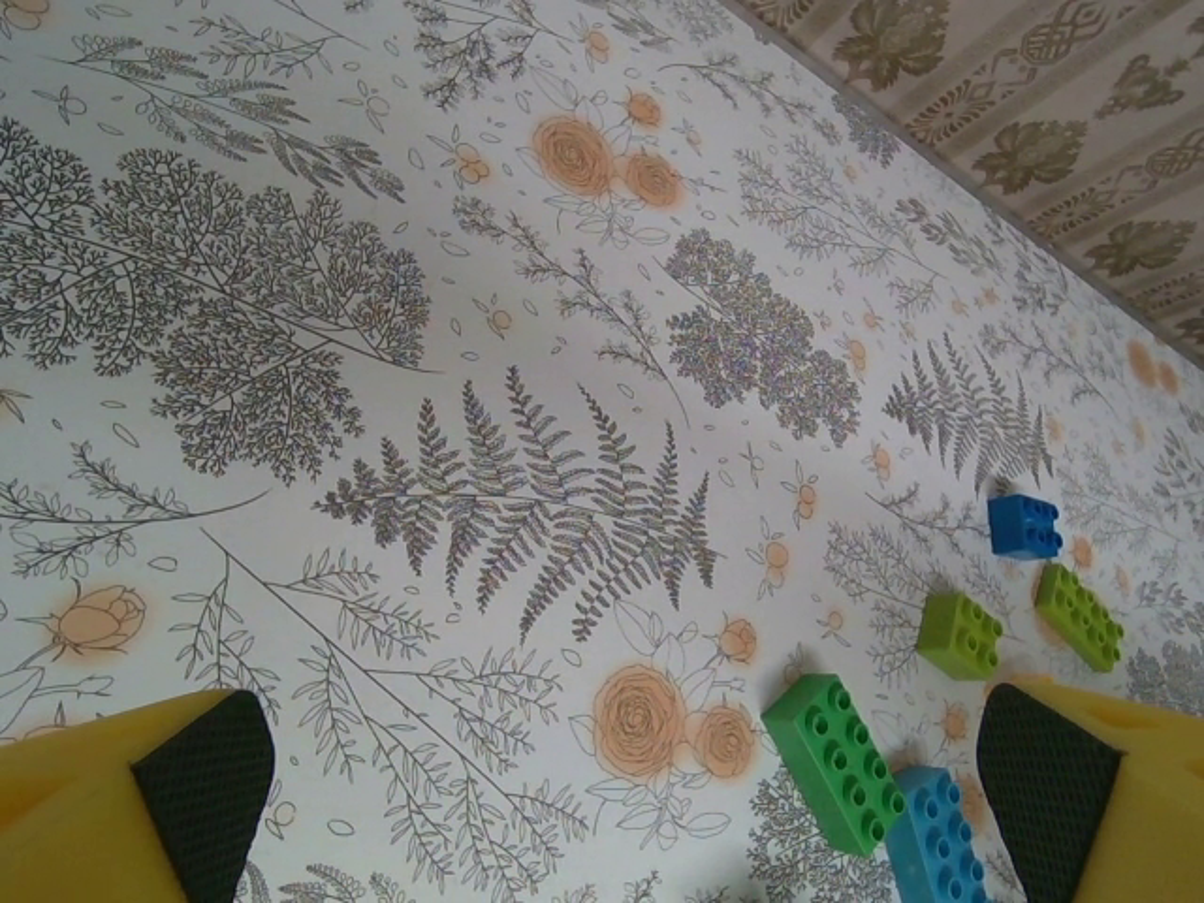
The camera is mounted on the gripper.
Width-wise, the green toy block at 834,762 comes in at 3.5cm.
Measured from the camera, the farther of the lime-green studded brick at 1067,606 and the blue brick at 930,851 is the lime-green studded brick.
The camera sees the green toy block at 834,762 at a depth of 28.8cm.
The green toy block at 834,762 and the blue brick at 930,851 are 6.4cm apart.
